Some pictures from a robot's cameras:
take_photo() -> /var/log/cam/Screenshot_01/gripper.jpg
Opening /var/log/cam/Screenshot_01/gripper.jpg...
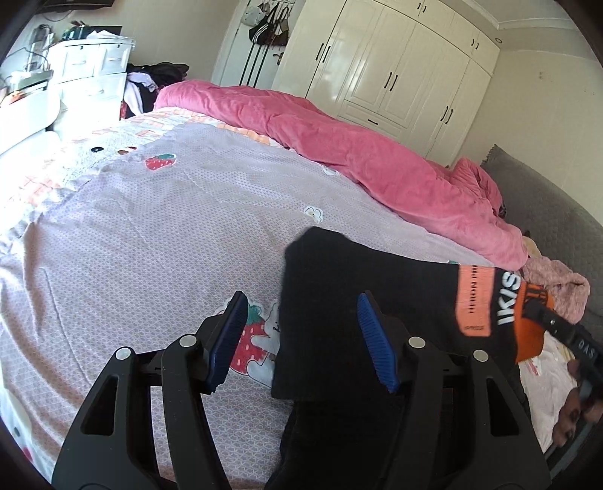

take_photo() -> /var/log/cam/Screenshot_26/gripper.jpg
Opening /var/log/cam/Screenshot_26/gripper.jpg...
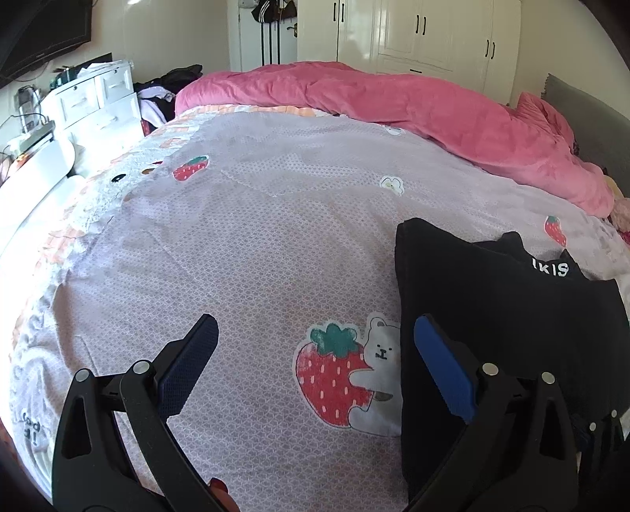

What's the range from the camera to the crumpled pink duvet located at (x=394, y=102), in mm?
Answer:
Roughly 439mm.
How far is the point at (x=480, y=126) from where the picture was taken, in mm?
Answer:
Roughly 352mm.
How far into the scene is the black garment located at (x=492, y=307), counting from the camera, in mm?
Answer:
Roughly 143mm.
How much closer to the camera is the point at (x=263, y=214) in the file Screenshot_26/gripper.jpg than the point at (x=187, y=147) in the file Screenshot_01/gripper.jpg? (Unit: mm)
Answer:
155mm.
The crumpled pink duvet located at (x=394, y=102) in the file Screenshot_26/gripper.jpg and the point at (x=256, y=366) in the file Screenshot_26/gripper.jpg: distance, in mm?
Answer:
Roughly 541mm.
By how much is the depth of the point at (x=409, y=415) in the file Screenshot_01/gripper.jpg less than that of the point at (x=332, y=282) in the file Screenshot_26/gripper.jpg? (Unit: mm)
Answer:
146mm.
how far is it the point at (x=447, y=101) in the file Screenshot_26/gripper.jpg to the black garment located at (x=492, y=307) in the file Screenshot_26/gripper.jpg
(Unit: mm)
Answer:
Roughly 451mm.
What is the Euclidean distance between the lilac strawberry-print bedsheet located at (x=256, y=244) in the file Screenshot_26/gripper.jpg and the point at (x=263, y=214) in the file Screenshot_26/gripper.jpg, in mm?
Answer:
Roughly 40mm.
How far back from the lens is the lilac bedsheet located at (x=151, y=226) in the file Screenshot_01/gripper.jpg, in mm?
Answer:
Roughly 222mm.
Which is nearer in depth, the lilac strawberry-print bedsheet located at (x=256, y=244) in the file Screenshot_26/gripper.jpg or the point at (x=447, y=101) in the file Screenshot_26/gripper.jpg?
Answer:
The lilac strawberry-print bedsheet located at (x=256, y=244) in the file Screenshot_26/gripper.jpg.
